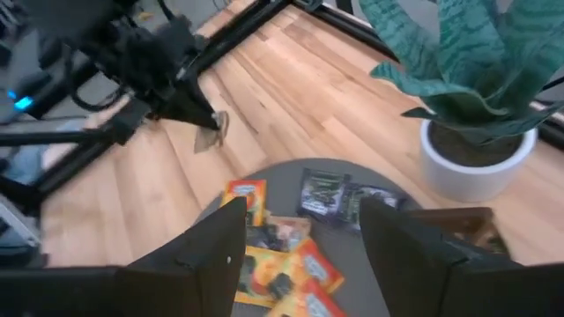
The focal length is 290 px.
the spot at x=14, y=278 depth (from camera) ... 3.4 cm.
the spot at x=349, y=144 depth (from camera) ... 40.7 cm.
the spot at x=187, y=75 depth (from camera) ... 35.2 cm.
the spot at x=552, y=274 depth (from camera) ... 4.1 cm.
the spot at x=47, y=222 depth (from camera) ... 59.7 cm.
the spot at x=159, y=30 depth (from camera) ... 29.3 cm.
